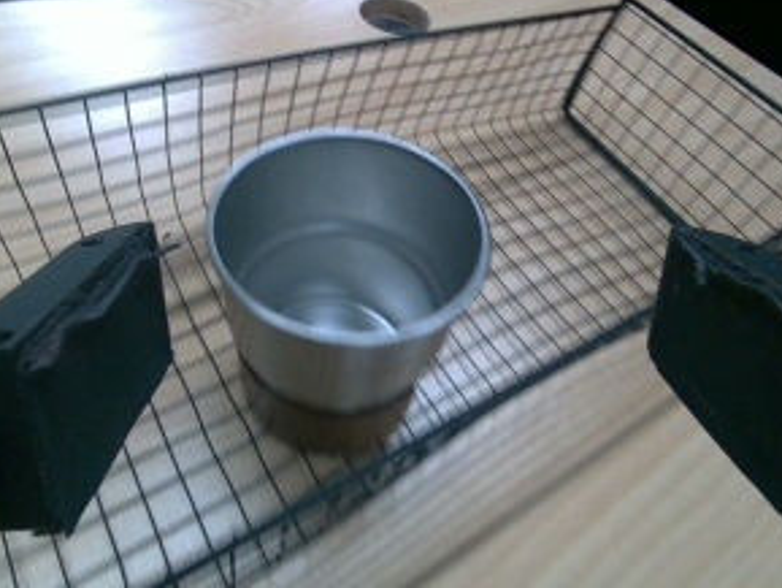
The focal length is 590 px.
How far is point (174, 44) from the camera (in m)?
0.339
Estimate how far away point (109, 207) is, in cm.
26.4
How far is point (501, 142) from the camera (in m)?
0.333
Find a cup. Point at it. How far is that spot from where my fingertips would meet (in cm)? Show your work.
Where the fingertips would meet: pixel (426, 273), depth ≈ 11.2 cm
Cup: pixel (347, 264), depth ≈ 20.7 cm
Ahead = object depth − fingertip depth = 20.7 − 11.2 = 9.5 cm
Right of the fingertips ≈ -1.9 cm
Down from the fingertips ≈ -0.2 cm
Straight-line distance = √(ahead² + right² + down²) = √(9.5² + (-1.9)² + (-0.2)²) = 9.7 cm
